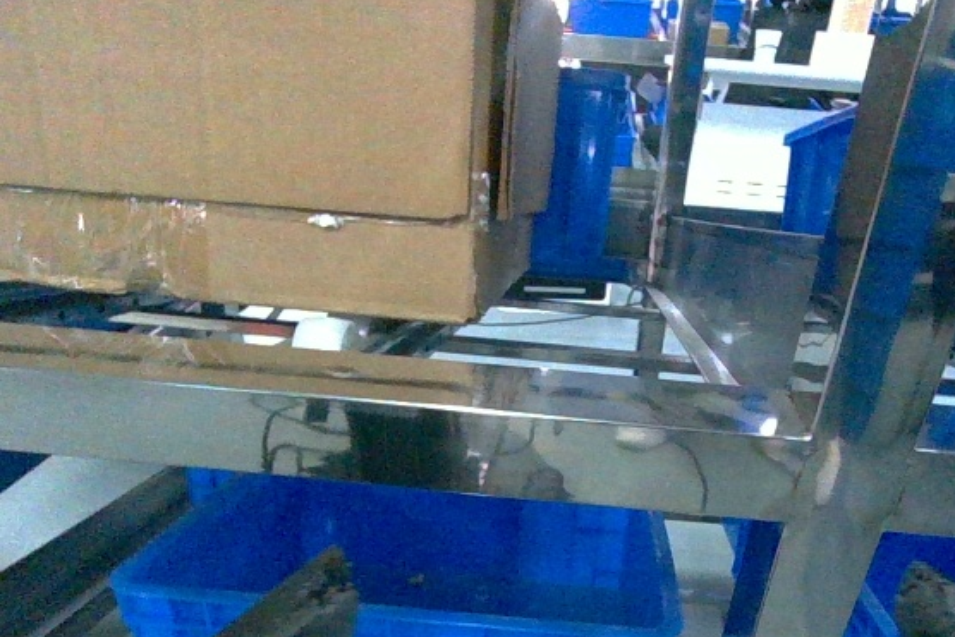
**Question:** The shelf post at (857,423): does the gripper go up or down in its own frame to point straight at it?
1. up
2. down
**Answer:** 2

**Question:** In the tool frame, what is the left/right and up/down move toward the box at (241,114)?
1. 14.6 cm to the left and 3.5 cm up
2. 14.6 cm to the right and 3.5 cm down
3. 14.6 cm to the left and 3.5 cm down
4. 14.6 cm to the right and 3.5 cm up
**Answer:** 1

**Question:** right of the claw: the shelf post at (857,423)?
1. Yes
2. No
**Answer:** 1

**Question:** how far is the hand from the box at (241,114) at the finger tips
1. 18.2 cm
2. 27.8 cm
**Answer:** 2

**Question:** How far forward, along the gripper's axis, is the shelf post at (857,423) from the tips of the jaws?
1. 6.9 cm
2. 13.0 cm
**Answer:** 2

